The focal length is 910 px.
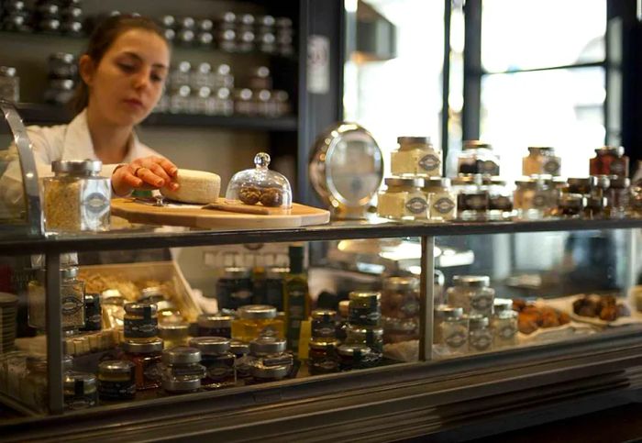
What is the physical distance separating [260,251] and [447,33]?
348 cm

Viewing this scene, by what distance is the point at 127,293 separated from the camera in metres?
2.12

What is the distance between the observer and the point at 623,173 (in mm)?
2412

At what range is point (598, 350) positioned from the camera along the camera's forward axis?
2.14m

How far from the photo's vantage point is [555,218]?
7.04ft

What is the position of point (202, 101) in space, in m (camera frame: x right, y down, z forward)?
(-0.60, -0.60, 4.57)

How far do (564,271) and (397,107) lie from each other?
3334 mm

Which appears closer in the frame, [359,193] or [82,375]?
[82,375]

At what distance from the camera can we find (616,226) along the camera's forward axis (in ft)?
7.31

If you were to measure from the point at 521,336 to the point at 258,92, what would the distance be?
115 inches

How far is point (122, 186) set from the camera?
1790 mm

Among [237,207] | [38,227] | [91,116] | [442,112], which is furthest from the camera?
[442,112]

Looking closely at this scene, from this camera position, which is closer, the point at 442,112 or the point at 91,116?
the point at 91,116

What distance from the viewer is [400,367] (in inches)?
69.7

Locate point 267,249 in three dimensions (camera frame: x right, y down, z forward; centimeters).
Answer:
(-13, 7, 228)

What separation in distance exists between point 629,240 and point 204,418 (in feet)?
4.85

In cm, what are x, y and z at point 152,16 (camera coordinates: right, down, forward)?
(-87, -106, 469)

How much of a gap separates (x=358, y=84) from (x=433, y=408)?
12.7ft

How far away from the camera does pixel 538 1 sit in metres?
5.32

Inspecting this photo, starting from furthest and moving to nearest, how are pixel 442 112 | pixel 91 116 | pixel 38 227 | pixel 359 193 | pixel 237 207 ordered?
pixel 442 112, pixel 91 116, pixel 359 193, pixel 237 207, pixel 38 227

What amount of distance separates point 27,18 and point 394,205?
280cm

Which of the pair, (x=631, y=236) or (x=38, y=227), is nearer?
(x=38, y=227)

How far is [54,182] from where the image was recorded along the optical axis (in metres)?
1.49
